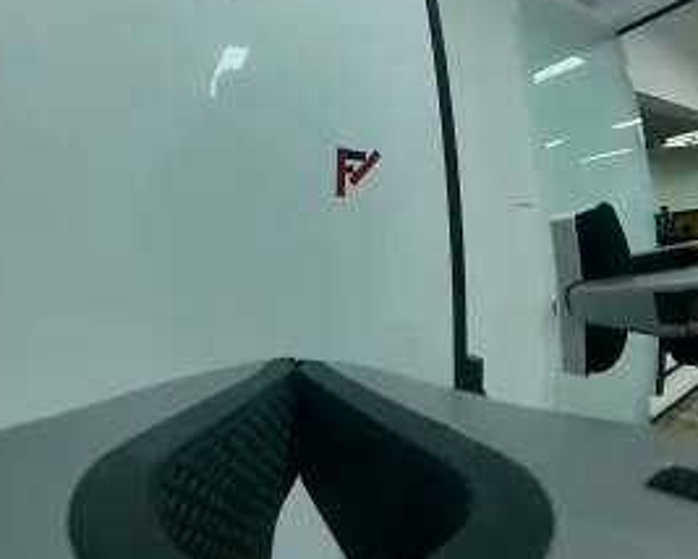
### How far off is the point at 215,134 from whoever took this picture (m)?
It's 0.377 m away.

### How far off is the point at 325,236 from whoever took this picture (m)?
It's 0.440 m away.

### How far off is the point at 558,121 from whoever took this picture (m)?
It's 1.622 m away.

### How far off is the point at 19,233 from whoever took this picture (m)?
It's 0.308 m away.

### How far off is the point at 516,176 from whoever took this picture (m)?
It's 1.536 m away.

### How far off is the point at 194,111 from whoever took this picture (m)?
It's 0.364 m away.

